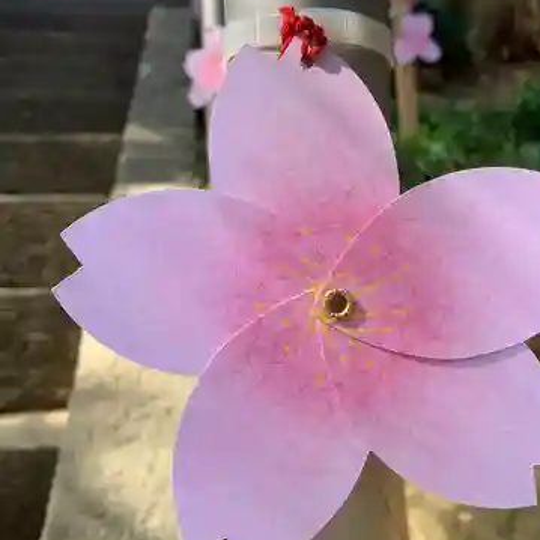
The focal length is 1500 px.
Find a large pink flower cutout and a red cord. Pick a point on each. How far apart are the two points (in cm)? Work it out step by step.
Large pink flower cutout: at (334, 310), depth ≈ 47.2 cm
Red cord: at (301, 33), depth ≈ 47.3 cm
Offset across the image ≈ 8.8 cm
Depth offset = 47.3 − 47.2 = 0.1 cm
Distance = √(offset across the image² + depth offset²) = √(8.8² + 0.1²) = 8.8 cm
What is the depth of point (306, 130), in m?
0.470
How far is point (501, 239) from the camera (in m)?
0.466
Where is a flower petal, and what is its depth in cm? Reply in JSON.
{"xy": [468, 265], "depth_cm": 46.8}
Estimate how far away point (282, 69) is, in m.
0.472
